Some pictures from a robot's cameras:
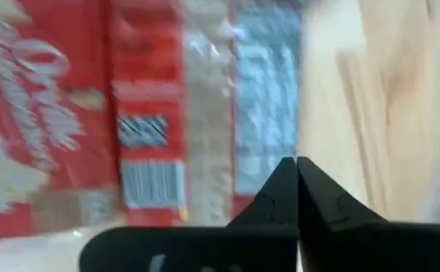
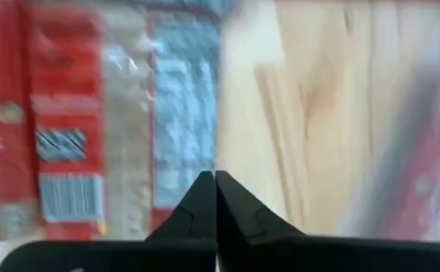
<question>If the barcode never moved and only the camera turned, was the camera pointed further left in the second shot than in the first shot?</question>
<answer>No.</answer>
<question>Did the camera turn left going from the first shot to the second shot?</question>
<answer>No.</answer>
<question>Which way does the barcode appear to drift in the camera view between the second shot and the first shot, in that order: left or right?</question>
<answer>Right.</answer>
